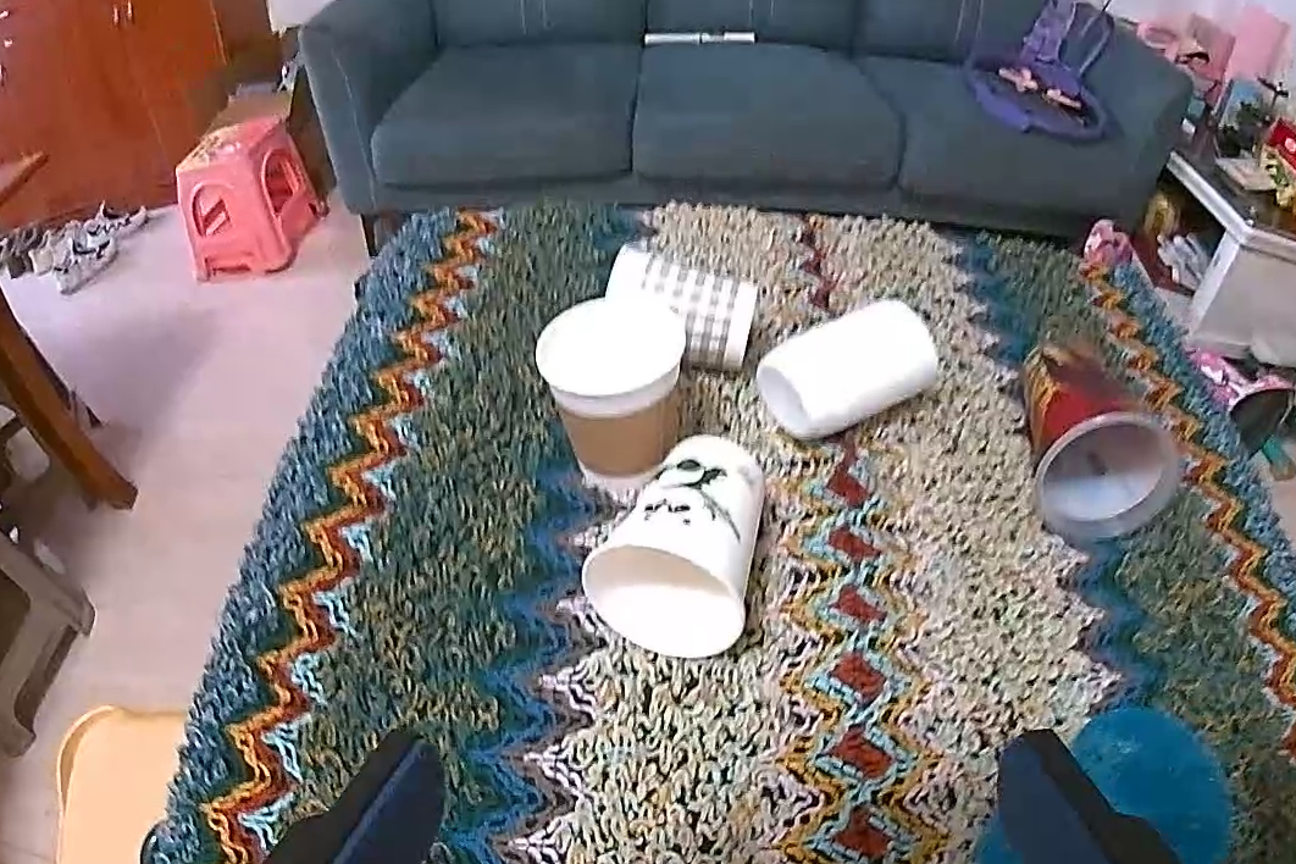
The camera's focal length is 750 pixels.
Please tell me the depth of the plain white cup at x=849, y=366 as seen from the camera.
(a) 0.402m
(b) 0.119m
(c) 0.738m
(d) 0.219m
(a) 0.402m
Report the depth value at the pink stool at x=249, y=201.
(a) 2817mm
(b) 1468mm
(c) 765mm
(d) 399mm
(b) 1468mm
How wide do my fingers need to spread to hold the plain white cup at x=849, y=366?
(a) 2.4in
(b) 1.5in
(a) 2.4in
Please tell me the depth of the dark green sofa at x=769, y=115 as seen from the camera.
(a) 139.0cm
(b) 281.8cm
(a) 139.0cm
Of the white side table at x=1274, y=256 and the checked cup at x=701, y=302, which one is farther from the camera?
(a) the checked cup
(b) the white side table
(b) the white side table
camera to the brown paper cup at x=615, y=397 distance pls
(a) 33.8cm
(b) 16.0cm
(a) 33.8cm
